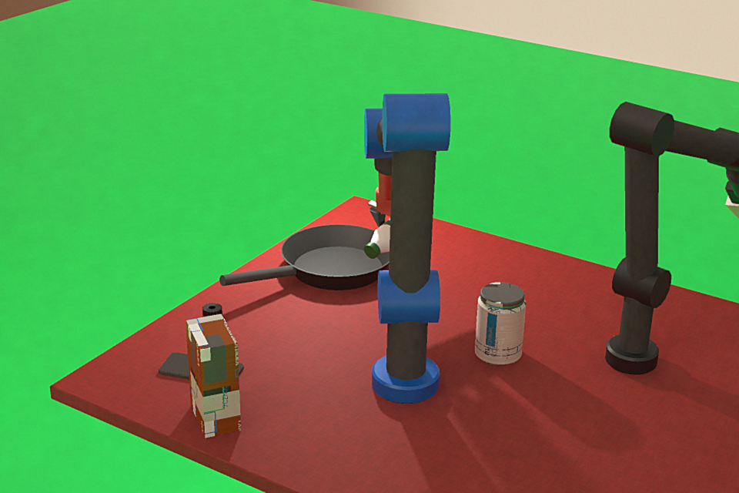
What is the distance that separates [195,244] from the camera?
178.00 inches

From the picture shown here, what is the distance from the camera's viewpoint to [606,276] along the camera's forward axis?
2.488 meters

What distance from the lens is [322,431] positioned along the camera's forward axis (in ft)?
6.508

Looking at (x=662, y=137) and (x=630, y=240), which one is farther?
(x=630, y=240)

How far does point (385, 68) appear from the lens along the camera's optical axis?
6425 mm

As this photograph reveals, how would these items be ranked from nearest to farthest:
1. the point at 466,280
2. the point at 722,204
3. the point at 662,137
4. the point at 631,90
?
the point at 662,137, the point at 466,280, the point at 722,204, the point at 631,90

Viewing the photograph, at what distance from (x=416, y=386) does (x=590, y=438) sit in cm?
30.6

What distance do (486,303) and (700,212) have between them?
9.719 feet

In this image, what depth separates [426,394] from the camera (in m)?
2.061

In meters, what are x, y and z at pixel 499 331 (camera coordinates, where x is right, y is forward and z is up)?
(0.233, 2.137, -0.153)

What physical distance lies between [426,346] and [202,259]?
2.458 metres

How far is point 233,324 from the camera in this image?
229.0cm

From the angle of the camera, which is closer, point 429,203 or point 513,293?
point 429,203

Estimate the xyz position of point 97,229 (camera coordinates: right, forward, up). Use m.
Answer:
(-1.058, 4.620, 0.064)

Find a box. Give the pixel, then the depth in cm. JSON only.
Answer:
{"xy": [213, 375], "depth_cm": 191.5}

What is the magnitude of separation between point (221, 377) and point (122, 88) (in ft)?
14.418

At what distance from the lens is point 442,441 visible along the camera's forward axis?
6.443 ft

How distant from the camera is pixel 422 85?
20.302 feet

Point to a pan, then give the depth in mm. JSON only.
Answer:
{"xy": [323, 259], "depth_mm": 2530}
